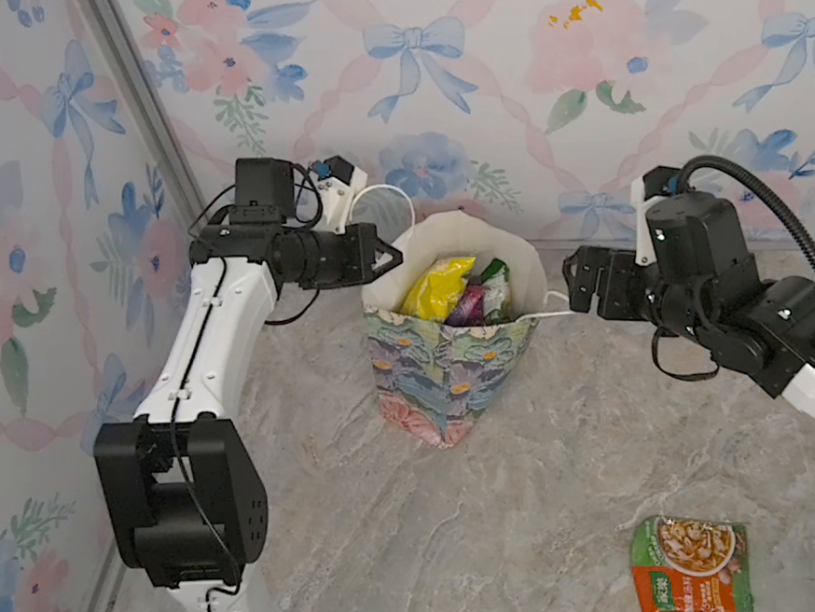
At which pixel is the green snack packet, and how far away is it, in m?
(496, 280), 0.940 m
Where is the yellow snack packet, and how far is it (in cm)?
(435, 296), 86.0 cm
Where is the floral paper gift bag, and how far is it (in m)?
(436, 382), 0.874 m
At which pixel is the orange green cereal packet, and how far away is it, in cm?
(682, 568), 86.7 cm
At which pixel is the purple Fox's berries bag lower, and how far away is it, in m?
(469, 312), 0.893 m
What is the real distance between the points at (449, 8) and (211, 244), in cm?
51.6
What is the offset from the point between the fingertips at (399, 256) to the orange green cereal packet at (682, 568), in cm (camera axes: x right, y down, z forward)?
35.3, 38.9, -0.6
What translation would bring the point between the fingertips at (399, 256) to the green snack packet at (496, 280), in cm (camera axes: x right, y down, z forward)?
12.1, 2.7, 6.7
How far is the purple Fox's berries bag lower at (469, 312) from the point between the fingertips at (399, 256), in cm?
11.3
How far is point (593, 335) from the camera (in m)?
1.115
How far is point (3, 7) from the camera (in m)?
0.765
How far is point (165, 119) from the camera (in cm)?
105.8
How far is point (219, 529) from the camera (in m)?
0.502
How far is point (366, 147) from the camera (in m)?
1.116
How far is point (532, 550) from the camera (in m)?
0.891
